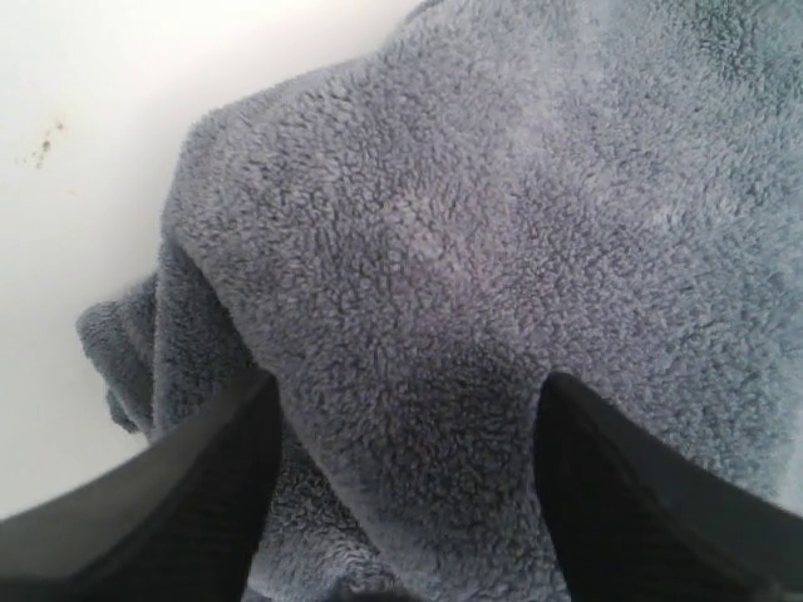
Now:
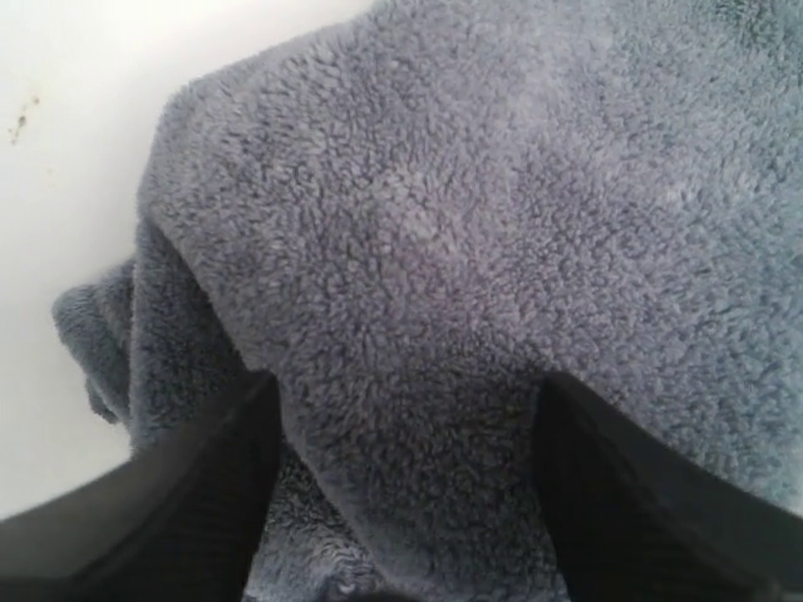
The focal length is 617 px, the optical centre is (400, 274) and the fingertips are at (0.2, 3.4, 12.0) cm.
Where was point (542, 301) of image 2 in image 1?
[540, 316]
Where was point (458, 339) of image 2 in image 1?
[462, 350]
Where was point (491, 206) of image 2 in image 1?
[492, 228]
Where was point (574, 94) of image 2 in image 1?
[567, 125]
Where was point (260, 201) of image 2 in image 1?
[279, 223]
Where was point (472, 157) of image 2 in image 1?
[474, 183]
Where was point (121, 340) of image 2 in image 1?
[142, 353]
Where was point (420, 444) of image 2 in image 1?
[427, 448]
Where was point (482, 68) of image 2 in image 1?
[483, 102]
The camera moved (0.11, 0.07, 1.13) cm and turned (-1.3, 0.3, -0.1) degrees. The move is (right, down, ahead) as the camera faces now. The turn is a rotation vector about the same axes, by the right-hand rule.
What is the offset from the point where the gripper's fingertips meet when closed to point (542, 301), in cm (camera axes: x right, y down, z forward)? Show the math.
Same point in image 1: (540, 316)
Lens distortion: small
With the camera's turn undone = (540, 316) rotated by (1.3, -0.3, 0.1) degrees = (536, 302)
Parallax in x = 536 − 542 = -6 px, too small to triangulate
Depth by eye ≈ 13.1 cm
Right of the camera = (x − centre x) × depth / focal length = (542 − 400) × 13.1 / 617 = 3.0 cm
Down from the camera = (y − centre y) × depth / focal length = (301 − 274) × 13.1 / 617 = 0.6 cm
From the fingertips = (right, down, depth) − fingertips = (3.0, 0.6, 13.1) − (0.2, 3.4, 12.0) = (2.8, -2.8, 1.1) cm
Between the fingers? no
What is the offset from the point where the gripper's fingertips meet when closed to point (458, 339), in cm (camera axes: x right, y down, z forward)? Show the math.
Same point in image 1: (462, 350)
Lens distortion: small
With the camera's turn undone = (462, 350) rotated by (1.3, -0.3, 0.1) degrees = (458, 336)
Parallax in y = 336 − 339 = -3 px, too small to triangulate
Depth by eye ≈ 12.9 cm
Right of the camera = (x − centre x) × depth / focal length = (458 − 400) × 12.9 / 617 = 1.2 cm
Down from the camera = (y − centre y) × depth / focal length = (339 − 274) × 12.9 / 617 = 1.4 cm
From the fingertips = (right, down, depth) − fingertips = (1.2, 1.4, 12.9) − (0.2, 3.4, 12.0) = (1.0, -2.0, 0.9) cm
Between the fingers? no
